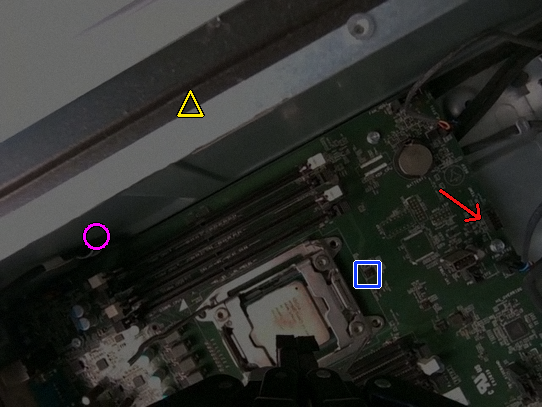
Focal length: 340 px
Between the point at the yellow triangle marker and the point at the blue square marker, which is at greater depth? the point at the blue square marker
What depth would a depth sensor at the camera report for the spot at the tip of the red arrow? 205 mm
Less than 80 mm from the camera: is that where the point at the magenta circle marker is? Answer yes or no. no
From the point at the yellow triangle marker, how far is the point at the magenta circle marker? 146 mm
